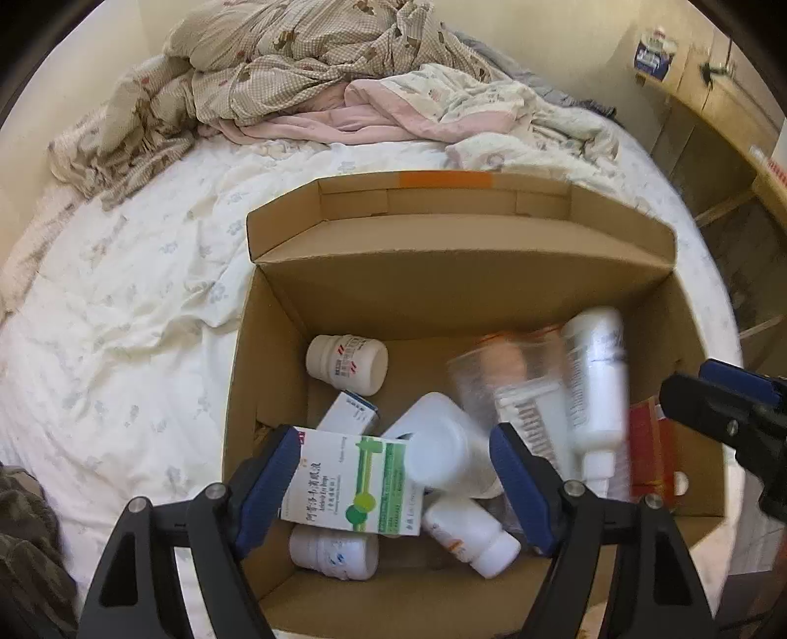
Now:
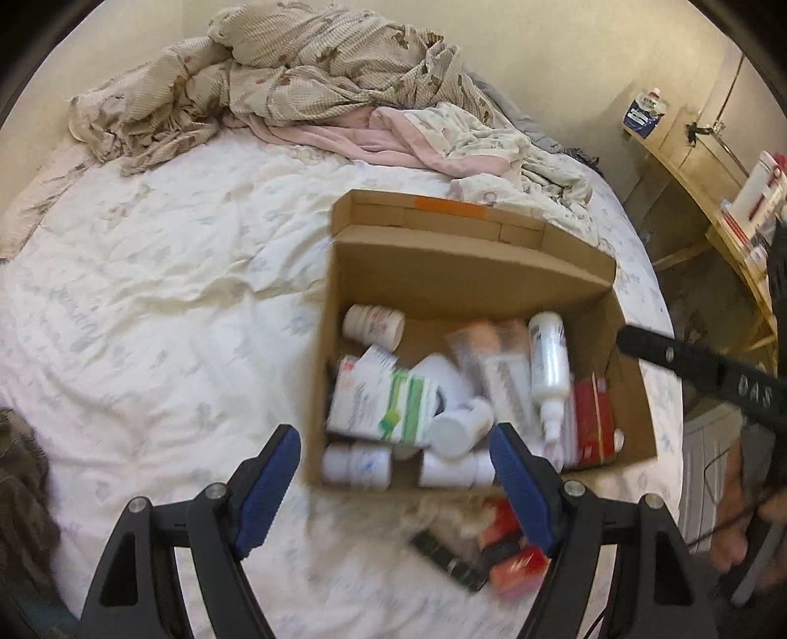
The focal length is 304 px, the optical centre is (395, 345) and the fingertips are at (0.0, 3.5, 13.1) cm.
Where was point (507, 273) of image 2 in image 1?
[523, 266]
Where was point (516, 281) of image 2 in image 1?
[539, 275]
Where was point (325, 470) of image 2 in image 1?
[292, 554]
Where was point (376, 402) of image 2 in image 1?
[339, 484]
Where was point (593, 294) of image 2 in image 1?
[649, 282]
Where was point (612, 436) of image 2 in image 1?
[672, 482]
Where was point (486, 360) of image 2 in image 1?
[503, 397]
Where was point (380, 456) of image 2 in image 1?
[354, 547]
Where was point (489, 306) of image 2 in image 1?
[507, 313]
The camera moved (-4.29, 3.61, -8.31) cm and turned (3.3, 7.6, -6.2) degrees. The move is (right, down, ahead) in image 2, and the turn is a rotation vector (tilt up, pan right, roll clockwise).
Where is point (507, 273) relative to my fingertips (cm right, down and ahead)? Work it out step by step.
Same point in image 1: (523, 266)
Lens distortion: too large to triangulate
Depth by eye ~ 25.2 cm
Right of the camera ~ 9.9 cm
Down from the camera ~ -6.5 cm
From the fingertips = (right, down, depth) - fingertips = (9.9, -6.5, 25.2) - (0.0, 3.5, 13.1) = (9.9, -10.0, 12.1) cm
Would closing now pinch that exact spot? no
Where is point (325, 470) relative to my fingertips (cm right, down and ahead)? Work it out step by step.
Same point in image 1: (292, 554)
Lens distortion: too large to triangulate
Depth by eye ~ 21.0 cm
Right of the camera ~ -5.3 cm
Down from the camera ~ 9.3 cm
From the fingertips = (right, down, depth) - fingertips = (-5.3, 9.3, 21.0) - (0.0, 3.5, 13.1) = (-5.3, 5.8, 7.9) cm
Would closing now pinch that exact spot? no
